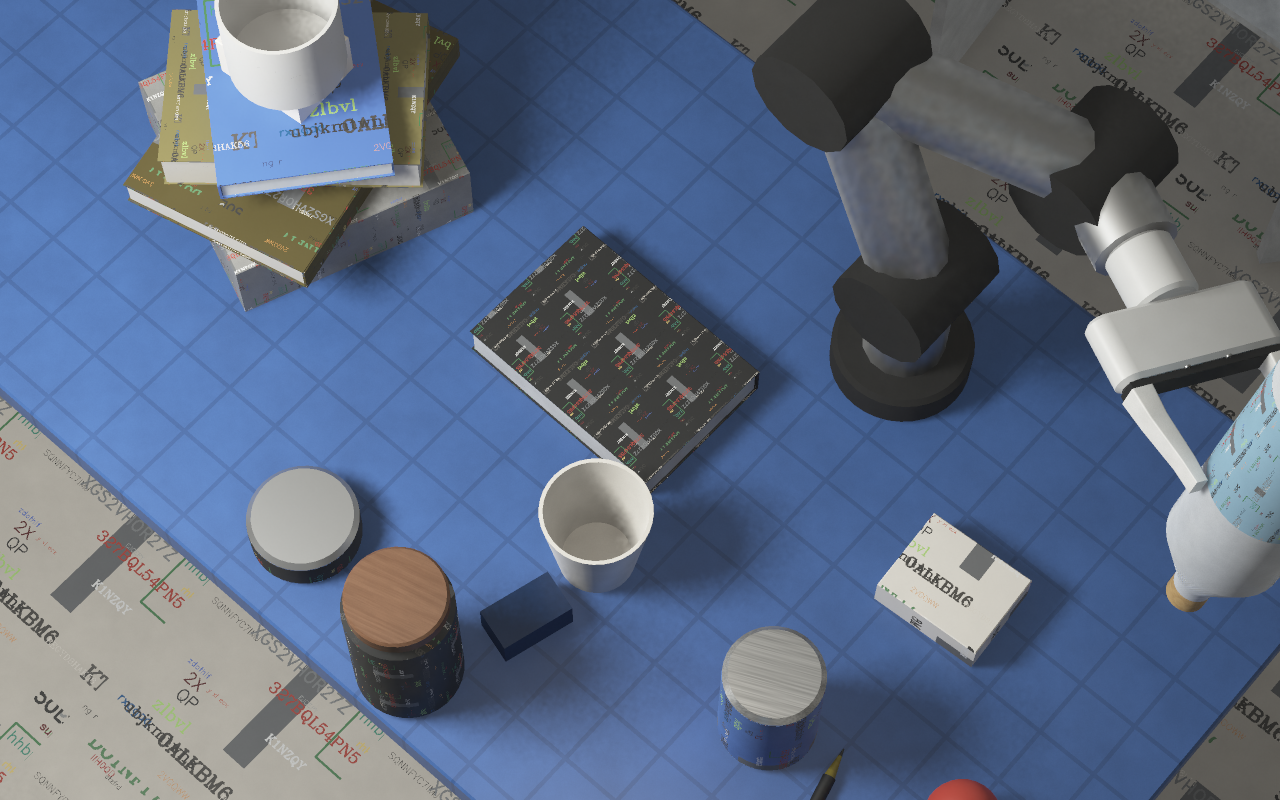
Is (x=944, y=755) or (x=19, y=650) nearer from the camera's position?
(x=944, y=755)

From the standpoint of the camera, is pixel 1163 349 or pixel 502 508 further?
pixel 502 508

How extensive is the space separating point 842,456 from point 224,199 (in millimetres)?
512

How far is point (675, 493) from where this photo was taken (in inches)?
85.71

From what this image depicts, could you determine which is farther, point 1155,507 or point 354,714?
point 354,714

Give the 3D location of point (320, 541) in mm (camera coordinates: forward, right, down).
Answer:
(2120, -237, 105)

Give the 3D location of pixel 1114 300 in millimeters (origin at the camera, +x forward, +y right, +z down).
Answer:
(2985, 496, -104)

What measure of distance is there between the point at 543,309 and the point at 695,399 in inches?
5.50

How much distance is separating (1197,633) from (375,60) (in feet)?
2.474

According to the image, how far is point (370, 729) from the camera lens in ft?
9.122

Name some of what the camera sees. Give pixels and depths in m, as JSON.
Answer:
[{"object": "can", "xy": [304, 524], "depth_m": 2.126}]

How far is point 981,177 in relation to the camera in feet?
9.995

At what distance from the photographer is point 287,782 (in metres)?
2.757

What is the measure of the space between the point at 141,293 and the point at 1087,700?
2.613 feet

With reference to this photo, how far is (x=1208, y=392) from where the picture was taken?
2.941 metres

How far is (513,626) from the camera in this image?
2100 millimetres

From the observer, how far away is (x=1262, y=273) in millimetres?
3000

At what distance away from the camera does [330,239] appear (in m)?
2.176
